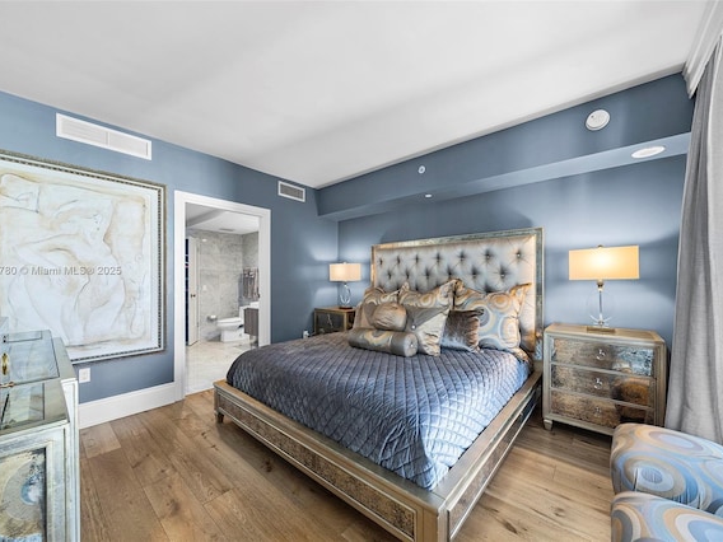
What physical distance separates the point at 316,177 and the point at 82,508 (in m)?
3.25

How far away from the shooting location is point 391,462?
132cm

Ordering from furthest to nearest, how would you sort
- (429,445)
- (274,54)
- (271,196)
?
(271,196)
(274,54)
(429,445)

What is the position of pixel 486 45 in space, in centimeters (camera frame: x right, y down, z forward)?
(66, -118, 156)

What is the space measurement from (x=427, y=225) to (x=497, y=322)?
1422 millimetres

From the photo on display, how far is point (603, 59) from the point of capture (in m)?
1.66

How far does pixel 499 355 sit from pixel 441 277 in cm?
116

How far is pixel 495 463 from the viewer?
1.66 m

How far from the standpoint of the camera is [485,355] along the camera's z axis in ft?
7.08

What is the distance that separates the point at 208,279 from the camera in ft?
19.8

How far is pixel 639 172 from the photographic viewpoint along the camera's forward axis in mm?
2236

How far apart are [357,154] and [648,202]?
7.84 ft

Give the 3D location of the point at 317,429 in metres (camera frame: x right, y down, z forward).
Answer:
(-0.24, 0.87, 1.64)

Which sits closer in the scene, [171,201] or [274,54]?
[274,54]

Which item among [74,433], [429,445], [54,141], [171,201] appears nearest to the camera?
[74,433]

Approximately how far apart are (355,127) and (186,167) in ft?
5.60

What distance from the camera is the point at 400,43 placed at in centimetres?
157

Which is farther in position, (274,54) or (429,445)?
(274,54)

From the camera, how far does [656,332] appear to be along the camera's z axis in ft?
7.10

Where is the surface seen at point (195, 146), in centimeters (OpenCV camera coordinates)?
(-157, -118, 287)

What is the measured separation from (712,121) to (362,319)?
8.19 feet

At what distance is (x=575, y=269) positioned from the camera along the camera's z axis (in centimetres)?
219

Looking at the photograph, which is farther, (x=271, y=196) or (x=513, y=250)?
(x=271, y=196)
